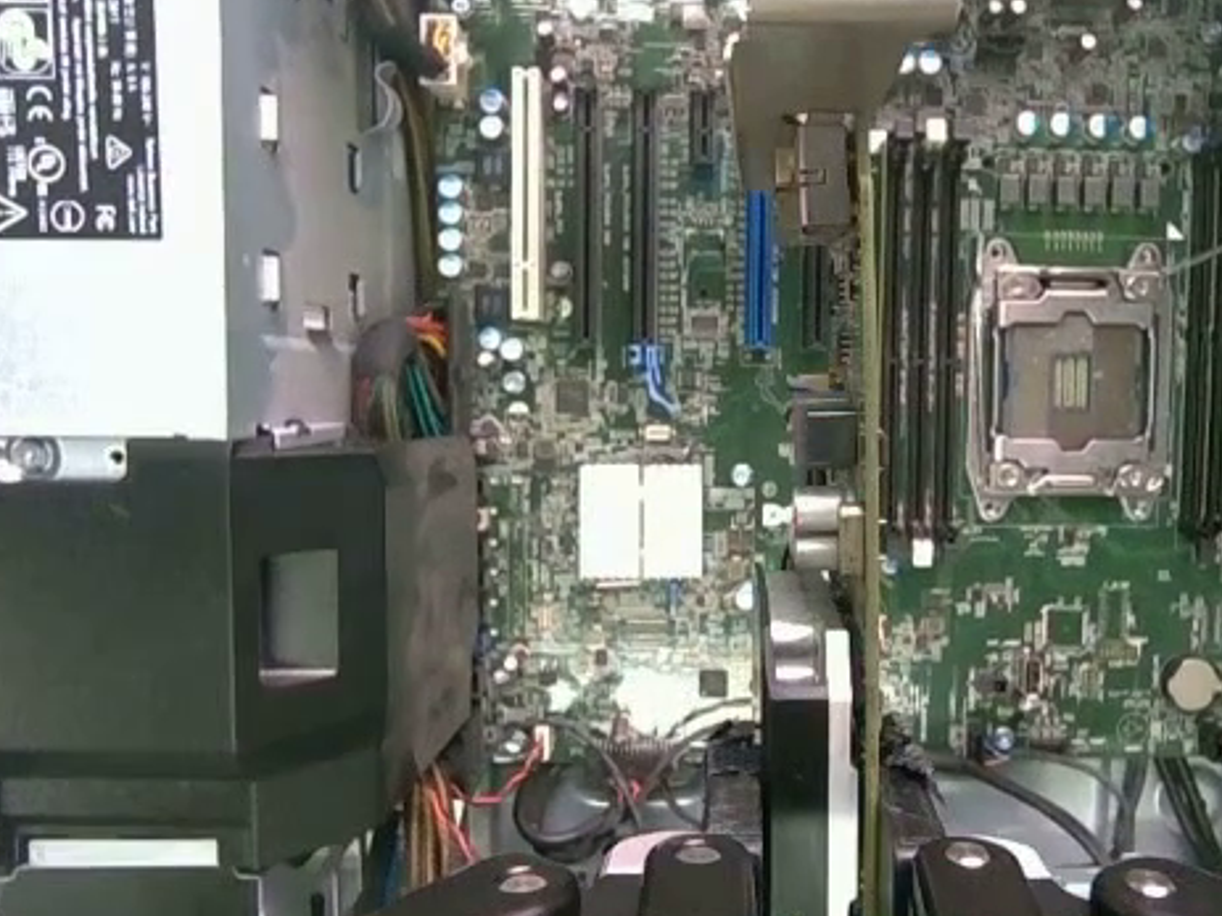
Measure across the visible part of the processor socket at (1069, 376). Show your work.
Actual span: about 8.3 cm
Opposite edges: (1066, 494), (1072, 267)
Apparent span = sqrt((1072 - 1066)^2 + (494 - 267)^2) = 227 px
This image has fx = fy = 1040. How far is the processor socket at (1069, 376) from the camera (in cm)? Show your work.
Distance = focal length * actual span / apparent span = 1040 * 8.3 / 227 = 38.0 cm
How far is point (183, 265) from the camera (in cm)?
22.6
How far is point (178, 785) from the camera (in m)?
0.239
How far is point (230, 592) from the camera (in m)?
0.230
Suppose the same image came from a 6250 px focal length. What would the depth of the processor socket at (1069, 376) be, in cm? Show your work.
Distance = focal length * actual span / apparent span = 6250 * 8.3 / 227 = 228.5 cm
